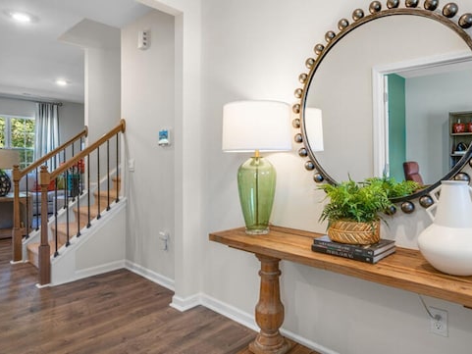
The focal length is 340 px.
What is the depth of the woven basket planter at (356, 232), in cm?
141.7
